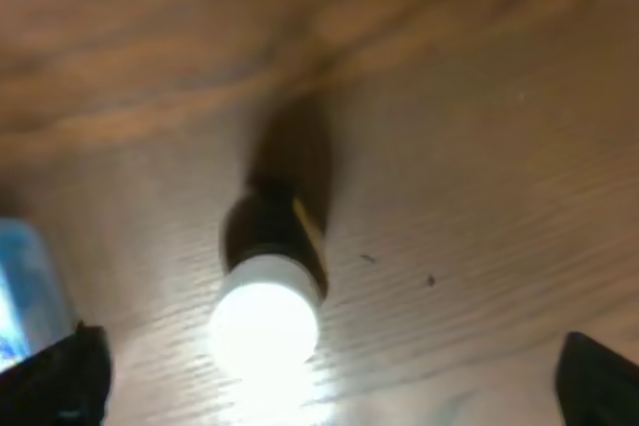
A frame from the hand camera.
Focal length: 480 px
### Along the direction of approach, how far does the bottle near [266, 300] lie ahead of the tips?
~3.2 cm.

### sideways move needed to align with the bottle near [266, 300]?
Left 1.8 cm.

